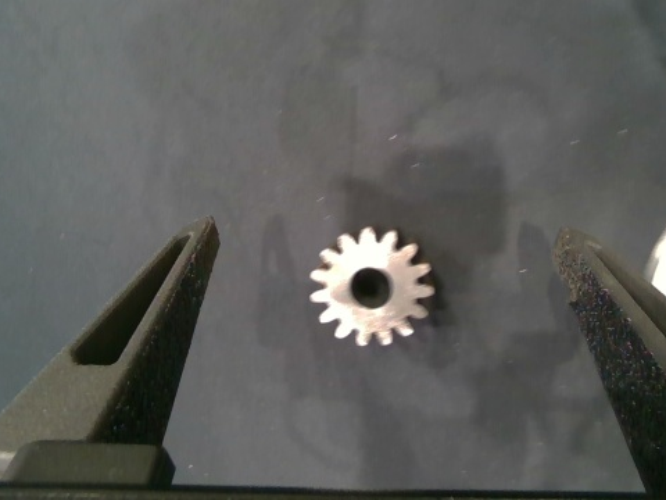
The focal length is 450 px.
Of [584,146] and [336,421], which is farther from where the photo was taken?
[336,421]

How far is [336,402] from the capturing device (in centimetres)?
19.1

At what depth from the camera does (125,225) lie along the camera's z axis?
0.632 feet

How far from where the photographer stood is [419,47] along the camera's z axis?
164 mm

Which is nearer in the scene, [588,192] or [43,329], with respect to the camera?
[588,192]

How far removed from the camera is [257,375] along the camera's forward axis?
0.638 feet

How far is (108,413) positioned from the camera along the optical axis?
0.070 meters

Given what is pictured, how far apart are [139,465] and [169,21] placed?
0.556 feet

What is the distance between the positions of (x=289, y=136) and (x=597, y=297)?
0.400ft

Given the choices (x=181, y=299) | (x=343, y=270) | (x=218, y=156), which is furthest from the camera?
(x=218, y=156)

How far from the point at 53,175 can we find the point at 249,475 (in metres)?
0.156

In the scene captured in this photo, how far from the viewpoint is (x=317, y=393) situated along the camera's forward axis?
0.192m

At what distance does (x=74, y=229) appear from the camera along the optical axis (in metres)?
0.197

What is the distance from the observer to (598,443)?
17.7cm

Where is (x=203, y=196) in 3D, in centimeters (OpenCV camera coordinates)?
(-5.3, -2.2, 18.5)

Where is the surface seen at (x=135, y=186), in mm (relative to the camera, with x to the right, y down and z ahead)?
(-82, -26, 189)

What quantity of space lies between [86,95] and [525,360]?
20.7 cm

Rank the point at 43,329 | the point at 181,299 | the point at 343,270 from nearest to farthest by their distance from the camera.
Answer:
1. the point at 181,299
2. the point at 343,270
3. the point at 43,329

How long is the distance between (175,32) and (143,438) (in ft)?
0.507

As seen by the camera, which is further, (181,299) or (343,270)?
(343,270)

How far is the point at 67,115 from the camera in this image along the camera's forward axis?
0.620ft

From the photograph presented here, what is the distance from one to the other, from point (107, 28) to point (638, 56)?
201 mm

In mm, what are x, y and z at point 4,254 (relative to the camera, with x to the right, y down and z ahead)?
(-146, 2, 204)
